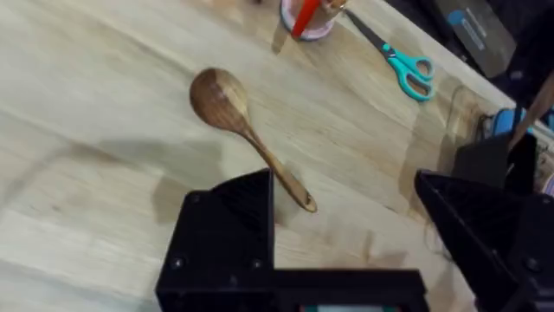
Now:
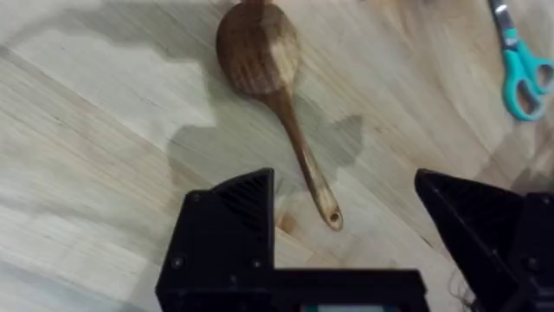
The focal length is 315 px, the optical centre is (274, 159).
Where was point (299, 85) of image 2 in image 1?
[252, 114]
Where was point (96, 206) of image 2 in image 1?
[134, 230]
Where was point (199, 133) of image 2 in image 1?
[194, 162]
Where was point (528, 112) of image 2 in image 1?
[425, 94]
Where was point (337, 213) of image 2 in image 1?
[309, 198]
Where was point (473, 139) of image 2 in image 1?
[393, 122]
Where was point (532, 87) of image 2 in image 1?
[419, 77]
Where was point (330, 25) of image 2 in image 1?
[261, 73]
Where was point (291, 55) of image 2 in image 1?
[241, 97]
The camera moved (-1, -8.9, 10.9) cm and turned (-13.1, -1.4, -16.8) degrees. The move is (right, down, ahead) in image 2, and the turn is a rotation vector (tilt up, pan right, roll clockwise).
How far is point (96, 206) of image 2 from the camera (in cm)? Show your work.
Same point in image 1: (134, 230)
Lens distortion: small
Without the rotation = (134, 230) rotated by (13.1, 1.4, 16.8) degrees = (141, 116)
Parallax in y = 116 − 206 = -90 px
Pixels from centre = 116 − 159 = -43 px
Depth = (focal length × move down − pixels from centre × move ahead) ÷ parallax = (315 × (-8.9) − (-43) × 10.9) ÷ (-90) = (-2803.5 − (-468.7)) ÷ (-90) = -2334.8 ÷ (-90) = 25.9 cm
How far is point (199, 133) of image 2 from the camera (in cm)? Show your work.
Same point in image 1: (194, 162)
Lens distortion: small
Without the rotation = (194, 162) rotated by (13.1, 1.4, 16.8) degrees = (213, 67)
Parallax in y = 67 − 133 = -66 px
Pixels from centre = 67 − 159 = -92 px
Depth = (focal length × move down − pixels from centre × move ahead) ÷ parallax = (315 × (-8.9) − (-92) × 10.9) ÷ (-66) = (-2803.5 − (-1002.8)) ÷ (-66) = -1800.7 ÷ (-66) = 27.3 cm
